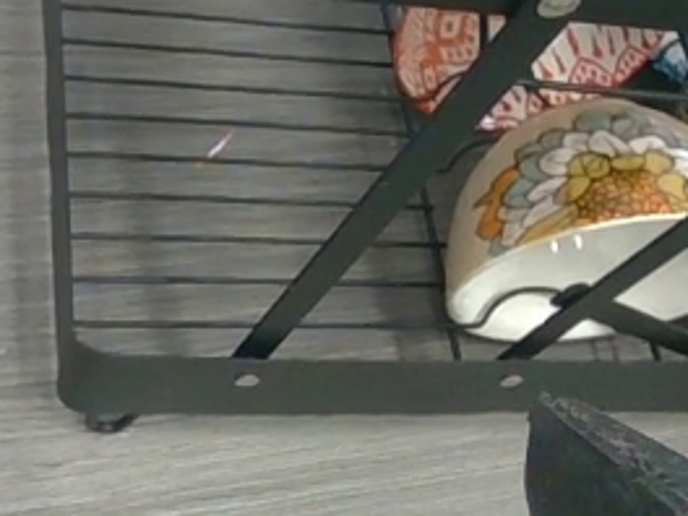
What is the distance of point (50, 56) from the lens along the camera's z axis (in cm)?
40.8

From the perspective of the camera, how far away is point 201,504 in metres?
0.396

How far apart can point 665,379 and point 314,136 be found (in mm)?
174

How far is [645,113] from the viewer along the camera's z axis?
0.401m

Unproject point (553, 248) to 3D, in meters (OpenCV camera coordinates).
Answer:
(0.069, -0.003, 0.388)

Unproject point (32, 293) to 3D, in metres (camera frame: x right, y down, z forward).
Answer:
(-0.116, 0.013, 0.409)

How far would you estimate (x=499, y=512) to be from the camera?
43.7 cm

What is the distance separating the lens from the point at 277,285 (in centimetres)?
44.9

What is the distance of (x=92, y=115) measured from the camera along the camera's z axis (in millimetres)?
449

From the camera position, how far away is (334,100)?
0.501 m

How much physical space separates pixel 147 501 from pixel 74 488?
26mm

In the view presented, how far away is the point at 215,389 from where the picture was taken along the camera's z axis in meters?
0.367

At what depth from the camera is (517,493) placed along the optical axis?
44.4 centimetres

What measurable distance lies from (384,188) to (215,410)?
14.4 cm

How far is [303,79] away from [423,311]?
0.118m

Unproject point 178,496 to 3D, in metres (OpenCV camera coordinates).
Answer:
(-0.059, 0.085, 0.394)
